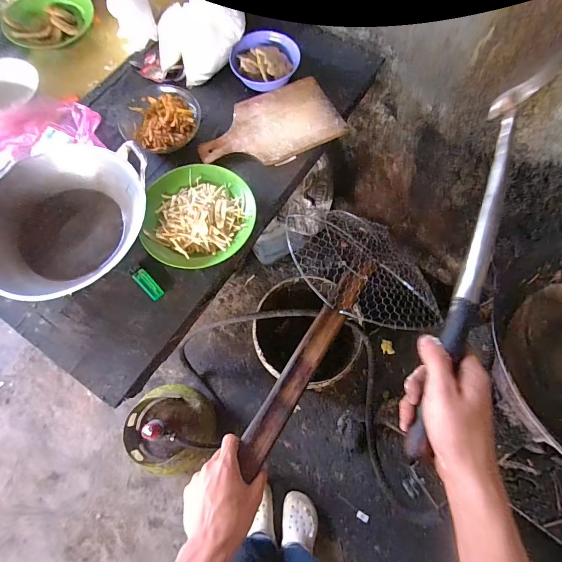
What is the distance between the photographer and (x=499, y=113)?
39.6 cm

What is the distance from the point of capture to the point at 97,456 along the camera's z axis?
132.2 cm

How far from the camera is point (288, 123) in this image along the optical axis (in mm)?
784

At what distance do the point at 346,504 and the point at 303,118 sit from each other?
1267mm

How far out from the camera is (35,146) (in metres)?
0.80

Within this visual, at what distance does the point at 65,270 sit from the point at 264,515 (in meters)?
1.01

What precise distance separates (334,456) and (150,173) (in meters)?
1.14

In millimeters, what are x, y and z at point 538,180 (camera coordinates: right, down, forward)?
(652, -254, 922)

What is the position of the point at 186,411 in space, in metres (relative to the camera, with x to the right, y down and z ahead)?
(-0.298, 0.413, 1.148)

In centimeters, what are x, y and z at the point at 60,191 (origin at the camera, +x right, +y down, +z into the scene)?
(-43.3, -17.6, 71.6)

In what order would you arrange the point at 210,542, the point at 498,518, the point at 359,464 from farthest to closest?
the point at 359,464 > the point at 210,542 > the point at 498,518

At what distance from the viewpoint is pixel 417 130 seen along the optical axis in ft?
3.39

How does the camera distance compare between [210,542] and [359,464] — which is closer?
[210,542]

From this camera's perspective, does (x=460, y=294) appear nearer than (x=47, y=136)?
Yes

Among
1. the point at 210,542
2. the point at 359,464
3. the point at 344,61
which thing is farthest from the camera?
the point at 359,464

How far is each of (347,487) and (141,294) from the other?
3.548ft

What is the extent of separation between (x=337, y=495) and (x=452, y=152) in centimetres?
118.9

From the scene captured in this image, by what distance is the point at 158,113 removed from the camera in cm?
78.1

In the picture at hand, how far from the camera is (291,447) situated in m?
1.35

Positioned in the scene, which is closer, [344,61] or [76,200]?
[76,200]

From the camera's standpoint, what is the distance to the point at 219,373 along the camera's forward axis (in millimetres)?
1447

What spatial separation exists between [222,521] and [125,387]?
0.29 m

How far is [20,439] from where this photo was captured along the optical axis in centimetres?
134.2
